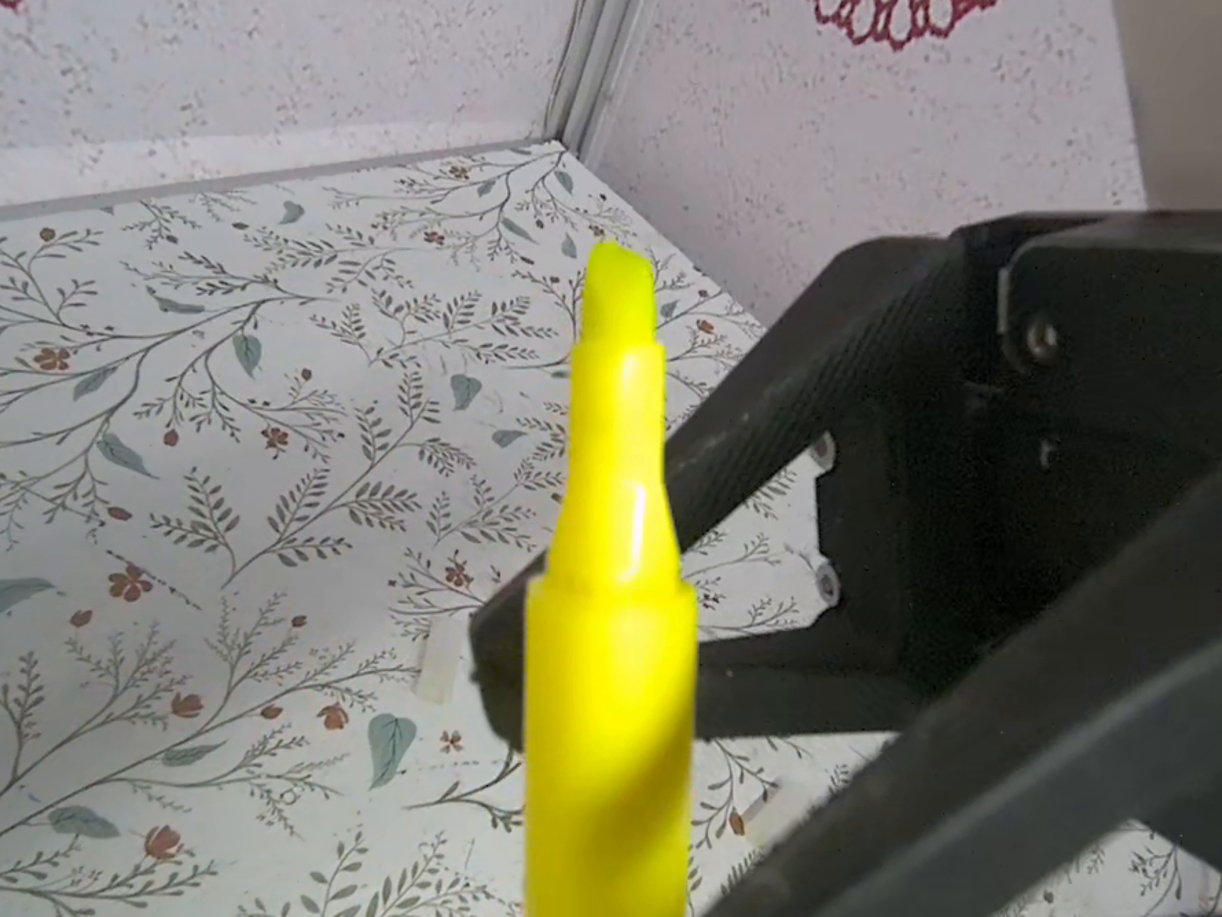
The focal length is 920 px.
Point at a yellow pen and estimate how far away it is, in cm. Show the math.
Location: (606, 839)
Endpoints: (524, 820), (690, 823)
Span in the image = sqrt((690 - 524)^2 + (823 - 820)^2) = 166 px
True span: about 1.5 cm
Depth = focal length * true span / span in the image = 920 * 1.5 / 166 = 8.3 cm
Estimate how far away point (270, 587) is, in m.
0.409
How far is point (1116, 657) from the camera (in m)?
0.063
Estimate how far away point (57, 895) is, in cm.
30.8
